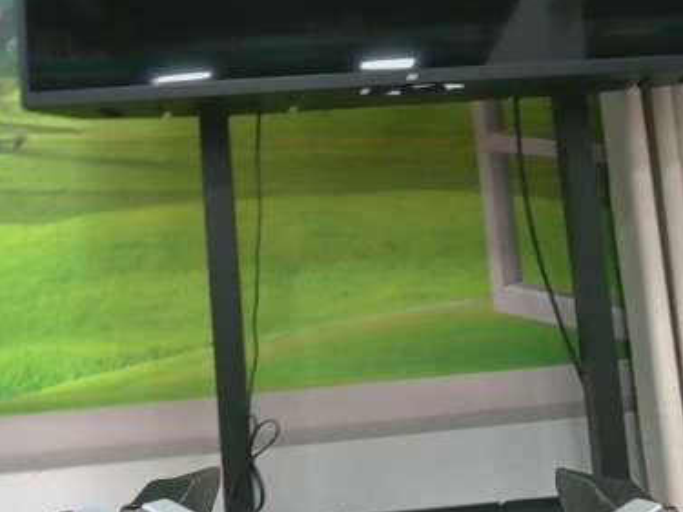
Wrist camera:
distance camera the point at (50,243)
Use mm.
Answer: 1093
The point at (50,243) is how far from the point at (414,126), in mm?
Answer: 595
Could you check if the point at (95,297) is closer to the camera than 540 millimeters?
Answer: no
